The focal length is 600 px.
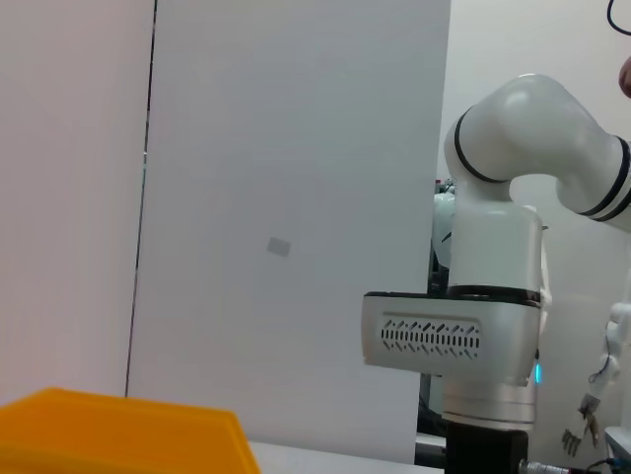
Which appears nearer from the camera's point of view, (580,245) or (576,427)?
(576,427)

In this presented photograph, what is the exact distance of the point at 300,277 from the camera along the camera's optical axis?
2.706 feet

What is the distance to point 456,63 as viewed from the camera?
9.062 feet

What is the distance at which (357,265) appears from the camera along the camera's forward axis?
0.82 m

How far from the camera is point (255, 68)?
0.83 m

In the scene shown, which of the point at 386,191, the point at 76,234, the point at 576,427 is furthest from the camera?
the point at 576,427

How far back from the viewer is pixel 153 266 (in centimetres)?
85.0

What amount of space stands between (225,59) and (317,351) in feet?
1.38

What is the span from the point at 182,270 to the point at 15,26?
377 millimetres

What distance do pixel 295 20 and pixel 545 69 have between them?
2236 millimetres

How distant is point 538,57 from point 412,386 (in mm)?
2340

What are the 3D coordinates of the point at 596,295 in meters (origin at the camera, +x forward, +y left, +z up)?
(2.770, -1.314, -0.255)

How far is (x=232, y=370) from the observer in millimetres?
838

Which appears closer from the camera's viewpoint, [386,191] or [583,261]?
[386,191]

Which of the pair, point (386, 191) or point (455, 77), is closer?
point (386, 191)

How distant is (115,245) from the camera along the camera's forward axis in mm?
795

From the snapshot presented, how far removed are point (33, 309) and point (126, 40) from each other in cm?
36.1

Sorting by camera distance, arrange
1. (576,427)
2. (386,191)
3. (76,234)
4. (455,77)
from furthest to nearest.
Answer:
(455,77) → (576,427) → (386,191) → (76,234)

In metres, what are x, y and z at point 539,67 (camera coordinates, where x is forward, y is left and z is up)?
(2.722, -1.035, 0.773)

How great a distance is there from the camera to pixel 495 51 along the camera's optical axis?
2.74 m

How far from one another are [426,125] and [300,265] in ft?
0.83

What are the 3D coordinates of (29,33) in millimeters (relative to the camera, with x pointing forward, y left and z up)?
(601, 277, 205)

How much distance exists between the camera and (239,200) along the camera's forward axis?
0.83m
